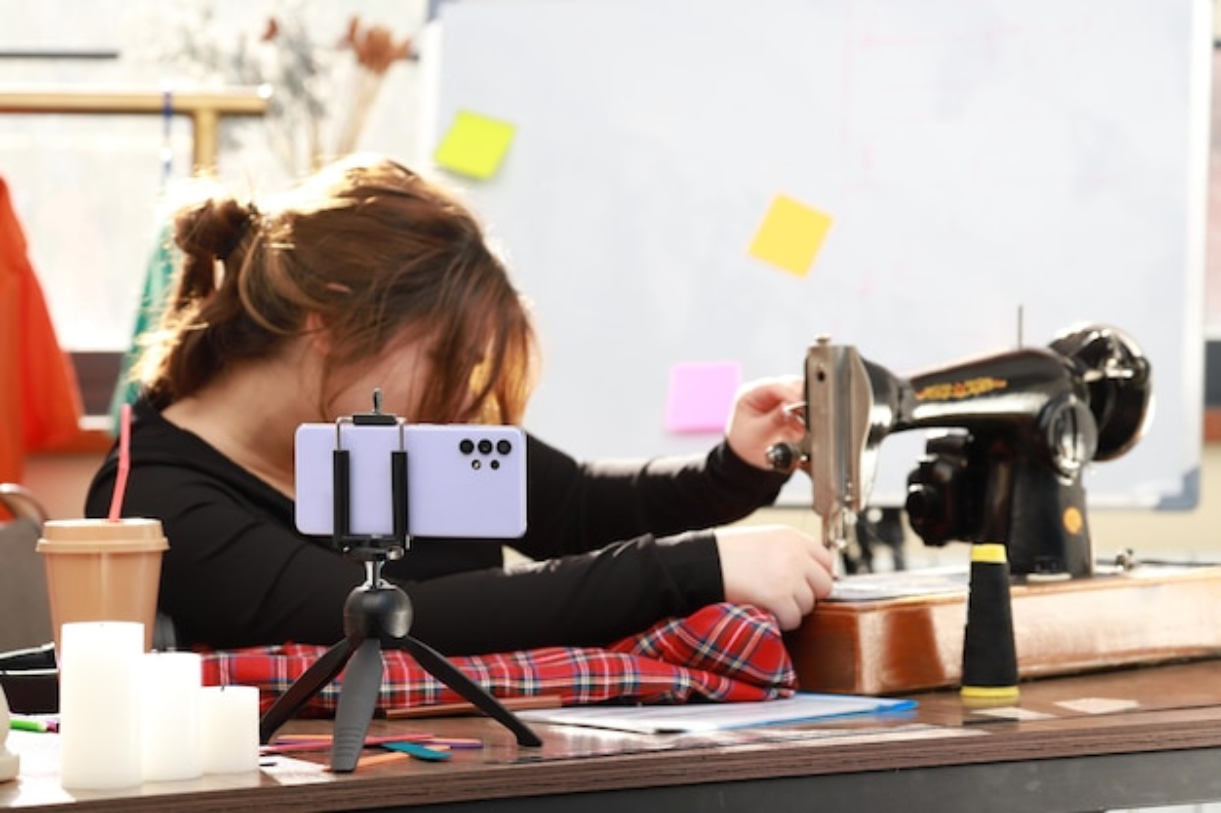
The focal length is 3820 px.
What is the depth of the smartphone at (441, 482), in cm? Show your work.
Edge pixels: (295, 479), (527, 479)
Actual size across the line of sight ≈ 16.5 cm
Size in the image = 527 - 295 = 232 px
Depth = focal length × actual size / size in the image = 3820 × 16.5 / 232 = 271.7 cm
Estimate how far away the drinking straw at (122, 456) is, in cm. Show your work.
Edge pixels: (129, 404), (115, 523)
Actual size across the line of sight ≈ 8.8 cm
Size in the image = √((129 - 115)² + (523 - 404)²) = 120 px
Depth = focal length × actual size / size in the image = 3820 × 8.8 / 120 = 280.1 cm
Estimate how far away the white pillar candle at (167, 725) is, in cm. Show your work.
Edge pixels: (170, 652), (170, 781)
Actual size across the line of sight ≈ 8.6 cm
Size in the image = 781 - 652 = 129 px
Depth = focal length × actual size / size in the image = 3820 × 8.6 / 129 = 254.7 cm
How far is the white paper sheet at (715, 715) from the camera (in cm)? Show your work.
Edge pixels: (528, 722), (916, 702)
Actual size across the line of sight ≈ 28.9 cm
Size in the image = √((916 - 528)² + (722 - 702)²) = 389 px
Depth = focal length × actual size / size in the image = 3820 × 28.9 / 389 = 283.8 cm
